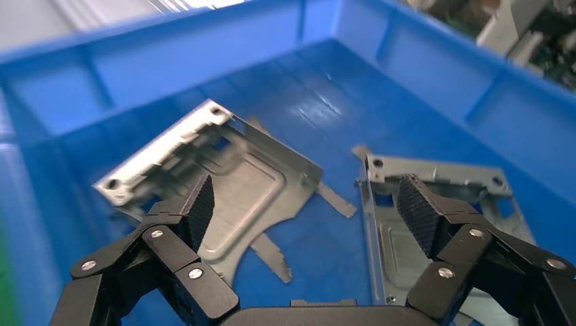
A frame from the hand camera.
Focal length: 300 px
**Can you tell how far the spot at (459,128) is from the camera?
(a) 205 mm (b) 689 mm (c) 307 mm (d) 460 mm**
(c)

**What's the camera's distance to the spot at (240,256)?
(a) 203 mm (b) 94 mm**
(a)

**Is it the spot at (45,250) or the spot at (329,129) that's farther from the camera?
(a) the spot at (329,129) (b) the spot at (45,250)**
(a)

